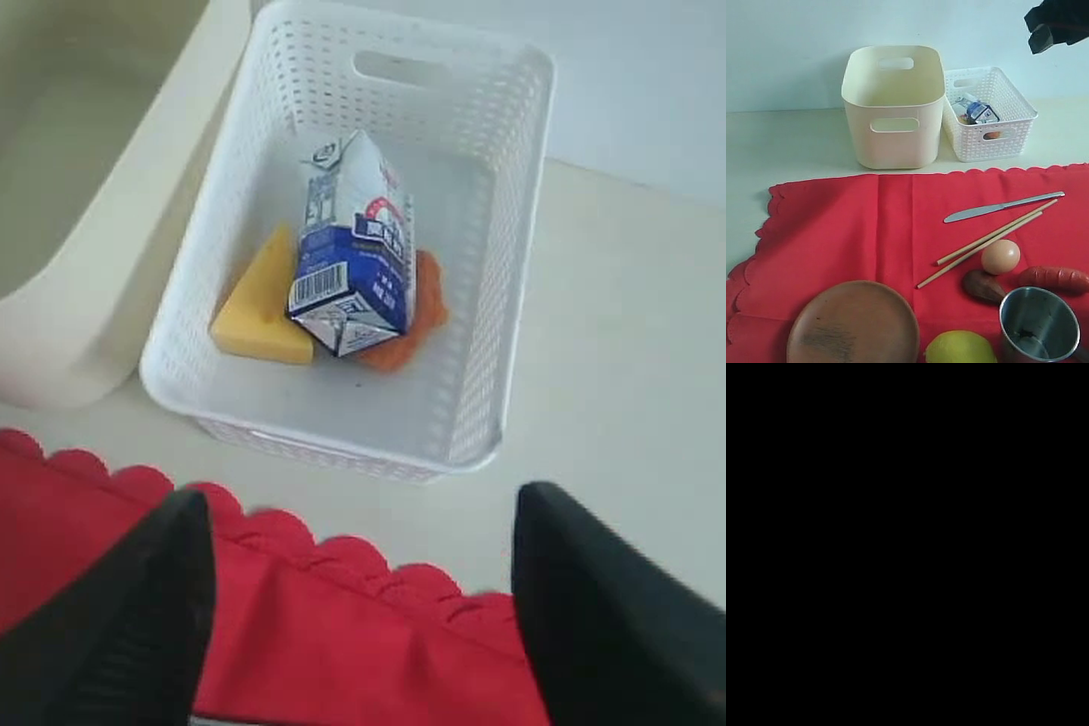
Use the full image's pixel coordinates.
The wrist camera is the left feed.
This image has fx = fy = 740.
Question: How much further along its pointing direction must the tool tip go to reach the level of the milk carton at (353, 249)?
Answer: 23.4 centimeters

